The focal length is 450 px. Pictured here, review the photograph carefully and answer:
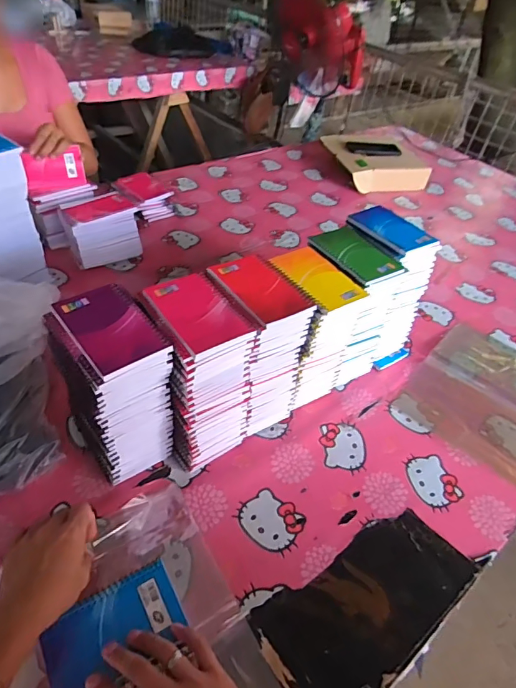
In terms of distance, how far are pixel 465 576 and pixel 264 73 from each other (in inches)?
99.15

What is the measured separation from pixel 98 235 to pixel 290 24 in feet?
4.999

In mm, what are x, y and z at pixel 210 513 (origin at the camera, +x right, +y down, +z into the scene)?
(-64, 231, 614)

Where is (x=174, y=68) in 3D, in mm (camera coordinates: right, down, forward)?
(-427, -1405, 2295)

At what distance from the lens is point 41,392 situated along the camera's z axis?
673mm

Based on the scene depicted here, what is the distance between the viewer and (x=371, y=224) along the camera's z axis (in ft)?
2.456

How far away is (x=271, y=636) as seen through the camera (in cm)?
52.0

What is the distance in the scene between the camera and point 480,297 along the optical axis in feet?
3.548

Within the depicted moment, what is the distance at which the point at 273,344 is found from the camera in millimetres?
590

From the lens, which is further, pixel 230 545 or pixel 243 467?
pixel 243 467

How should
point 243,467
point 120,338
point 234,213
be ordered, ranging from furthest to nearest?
point 234,213, point 243,467, point 120,338

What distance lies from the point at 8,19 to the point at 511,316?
1.358 metres

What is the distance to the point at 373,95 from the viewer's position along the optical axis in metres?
2.242

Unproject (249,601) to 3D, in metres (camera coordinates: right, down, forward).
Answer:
(-0.010, 0.309, 0.541)

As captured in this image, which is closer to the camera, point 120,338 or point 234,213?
point 120,338

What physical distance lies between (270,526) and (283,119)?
97.62 inches

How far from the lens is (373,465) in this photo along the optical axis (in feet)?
2.305

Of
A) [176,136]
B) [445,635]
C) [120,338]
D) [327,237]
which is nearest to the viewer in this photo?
[120,338]

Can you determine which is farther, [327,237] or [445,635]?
[445,635]

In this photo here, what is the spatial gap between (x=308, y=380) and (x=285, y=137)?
89.90 inches

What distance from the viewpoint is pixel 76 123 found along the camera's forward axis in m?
1.217

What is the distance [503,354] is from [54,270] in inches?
38.10

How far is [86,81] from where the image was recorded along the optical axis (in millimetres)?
2016
